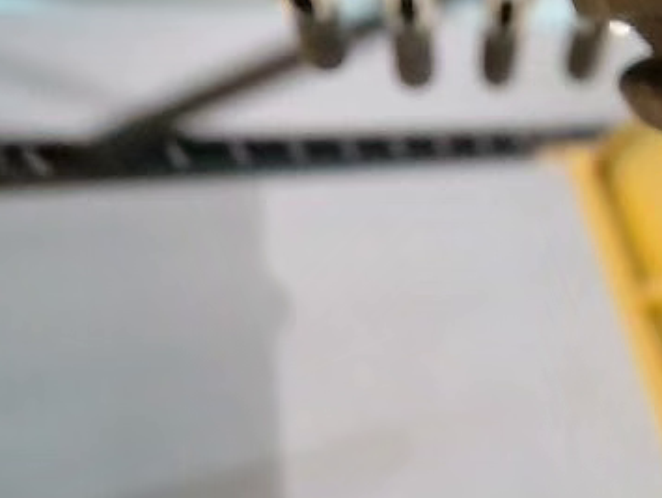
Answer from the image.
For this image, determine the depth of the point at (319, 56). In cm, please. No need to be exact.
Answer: roughly 17 centimeters
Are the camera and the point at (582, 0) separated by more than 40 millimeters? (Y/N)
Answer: Y
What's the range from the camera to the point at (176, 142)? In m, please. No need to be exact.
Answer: roughly 0.57 meters
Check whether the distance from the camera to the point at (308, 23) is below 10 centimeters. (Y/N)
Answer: N
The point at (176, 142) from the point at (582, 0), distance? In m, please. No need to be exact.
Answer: roughly 0.53 meters
